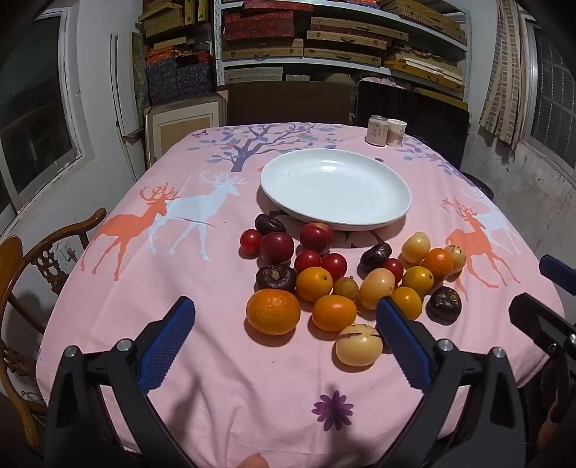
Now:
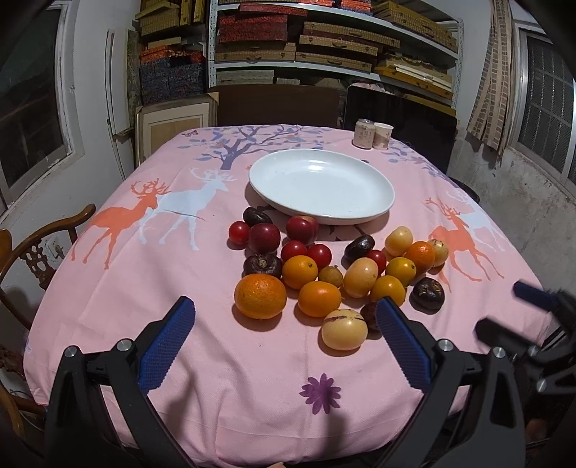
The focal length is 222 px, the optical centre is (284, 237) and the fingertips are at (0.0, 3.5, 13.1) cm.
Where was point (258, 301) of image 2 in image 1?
[271, 319]
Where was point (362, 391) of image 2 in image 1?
[374, 407]
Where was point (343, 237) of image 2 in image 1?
[359, 243]
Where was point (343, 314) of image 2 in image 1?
[358, 330]
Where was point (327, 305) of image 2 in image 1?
[342, 319]
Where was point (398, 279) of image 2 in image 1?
[415, 290]
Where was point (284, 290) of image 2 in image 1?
[297, 305]
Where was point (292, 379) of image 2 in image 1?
[305, 395]
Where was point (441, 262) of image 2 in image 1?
[459, 269]
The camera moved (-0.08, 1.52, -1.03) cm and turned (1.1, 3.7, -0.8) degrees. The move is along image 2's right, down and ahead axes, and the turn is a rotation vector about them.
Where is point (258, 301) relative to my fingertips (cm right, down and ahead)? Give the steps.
Match in image 1: (271, 319)
Lens distortion: small
Corrected for the turn = (271, 319) rotated by (-1.1, -3.7, 0.8) degrees = (255, 324)
Disparity in y = 324 - 301 = 23 px
Pixels from centre = 324 - 237 = 87 px
Depth = (focal length · move down - pixels from centre · move ahead) / disparity = (222 · 1.52 - 87 · (-1.03)) / 23 = (337.44 - (-89.61)) / 23 = 427.05 / 23 = 18.6 cm
Right of the camera ≈ -2.3 cm
Down from the camera ≈ 5.6 cm
Offset = (right, down, depth) - fingertips = (-2.3, 5.6, 18.6) - (0.0, 3.5, 13.1) = (-2.3, 2.1, 5.5) cm
If I closed now, would that point be between the fingertips? no
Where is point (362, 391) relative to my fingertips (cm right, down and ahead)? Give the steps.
Match in image 1: (374, 407)
Lens distortion: too large to triangulate
Depth by eye ≈ 14.2 cm
Right of the camera ≈ 6.4 cm
Down from the camera ≈ 12.7 cm
Offset = (right, down, depth) - fingertips = (6.4, 12.7, 14.2) - (0.0, 3.5, 13.1) = (6.4, 9.2, 1.1) cm
If I closed now, would that point be between the fingertips? no
